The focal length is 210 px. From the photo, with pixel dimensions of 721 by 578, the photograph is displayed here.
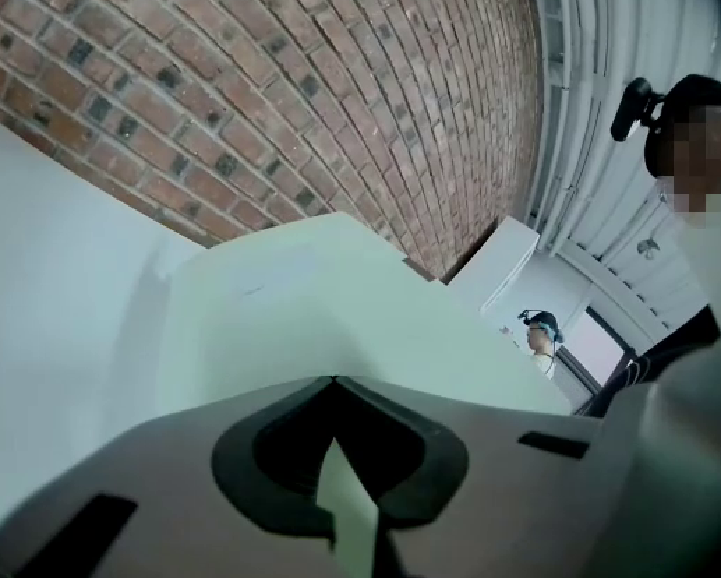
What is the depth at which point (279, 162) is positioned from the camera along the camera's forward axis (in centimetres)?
37.8

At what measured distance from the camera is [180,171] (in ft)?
0.88

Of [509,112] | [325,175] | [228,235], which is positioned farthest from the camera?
[509,112]

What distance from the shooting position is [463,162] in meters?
0.74

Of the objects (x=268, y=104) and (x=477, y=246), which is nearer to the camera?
(x=268, y=104)

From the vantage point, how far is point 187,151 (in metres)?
0.26

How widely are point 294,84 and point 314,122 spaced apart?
0.09 m

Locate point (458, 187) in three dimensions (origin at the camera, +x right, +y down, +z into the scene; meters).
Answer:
(0.437, -0.435, 0.829)

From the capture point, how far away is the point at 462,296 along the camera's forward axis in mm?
1269

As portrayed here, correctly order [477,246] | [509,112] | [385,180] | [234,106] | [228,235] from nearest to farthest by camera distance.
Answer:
[234,106]
[228,235]
[385,180]
[509,112]
[477,246]

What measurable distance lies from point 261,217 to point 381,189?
361 millimetres

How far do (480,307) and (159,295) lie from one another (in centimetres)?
141.7

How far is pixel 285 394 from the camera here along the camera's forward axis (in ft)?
0.28

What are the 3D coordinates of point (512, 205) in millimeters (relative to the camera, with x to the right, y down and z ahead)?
(1229, -634, 1431)

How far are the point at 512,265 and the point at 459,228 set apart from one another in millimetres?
468

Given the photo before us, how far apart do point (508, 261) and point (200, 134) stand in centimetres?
155.4

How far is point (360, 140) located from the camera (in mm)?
448

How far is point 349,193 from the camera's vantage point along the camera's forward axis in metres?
0.54

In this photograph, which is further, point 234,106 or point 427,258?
point 427,258

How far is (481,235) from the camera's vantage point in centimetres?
137.1

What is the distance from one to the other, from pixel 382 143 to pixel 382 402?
59.8 cm

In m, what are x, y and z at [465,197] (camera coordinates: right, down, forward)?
(0.512, -0.430, 0.914)

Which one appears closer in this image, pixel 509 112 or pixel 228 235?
pixel 228 235
